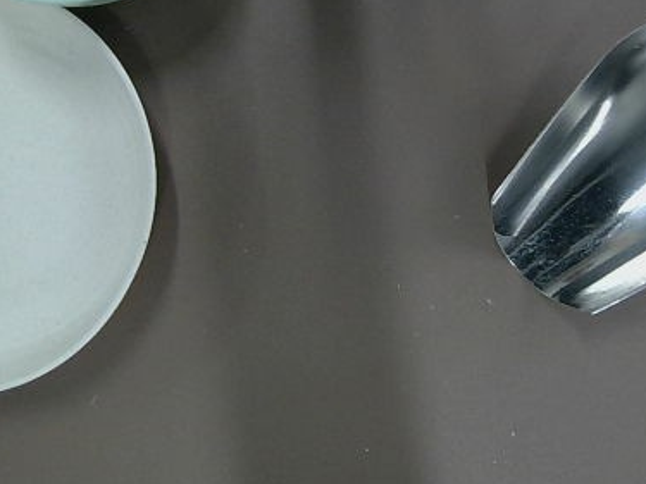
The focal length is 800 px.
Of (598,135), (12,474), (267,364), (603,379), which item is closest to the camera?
(598,135)

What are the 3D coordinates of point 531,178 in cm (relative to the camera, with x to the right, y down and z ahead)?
(9.3, -2.8, 34.8)

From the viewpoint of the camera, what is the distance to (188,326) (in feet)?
1.330

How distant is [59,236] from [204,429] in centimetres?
12.0

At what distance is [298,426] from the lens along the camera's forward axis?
39.8 cm

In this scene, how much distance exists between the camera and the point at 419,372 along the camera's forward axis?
1.264ft

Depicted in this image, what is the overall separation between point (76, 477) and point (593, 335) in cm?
26.3

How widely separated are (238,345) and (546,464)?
0.517 ft

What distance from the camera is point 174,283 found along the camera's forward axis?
0.406m

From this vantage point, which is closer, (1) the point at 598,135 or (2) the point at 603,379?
(1) the point at 598,135

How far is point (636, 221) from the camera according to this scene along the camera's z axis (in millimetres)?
340

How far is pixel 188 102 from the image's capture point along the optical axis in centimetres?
40.0

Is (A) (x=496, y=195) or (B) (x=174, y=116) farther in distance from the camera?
(B) (x=174, y=116)

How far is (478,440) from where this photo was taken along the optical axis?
382 millimetres

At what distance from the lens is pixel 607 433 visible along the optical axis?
371 millimetres

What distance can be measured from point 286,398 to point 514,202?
14.6 centimetres

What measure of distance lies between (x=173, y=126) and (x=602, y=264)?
0.217 metres

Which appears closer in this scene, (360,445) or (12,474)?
(360,445)

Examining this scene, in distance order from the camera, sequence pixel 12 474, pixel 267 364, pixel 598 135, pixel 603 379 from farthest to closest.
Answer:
pixel 12 474
pixel 267 364
pixel 603 379
pixel 598 135

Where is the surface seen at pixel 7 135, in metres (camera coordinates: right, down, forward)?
(-0.159, -0.055, 0.416)

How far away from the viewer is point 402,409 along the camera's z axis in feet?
1.272

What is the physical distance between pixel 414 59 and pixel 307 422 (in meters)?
0.183

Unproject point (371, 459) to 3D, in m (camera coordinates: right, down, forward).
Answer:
(0.024, 0.104, 0.392)
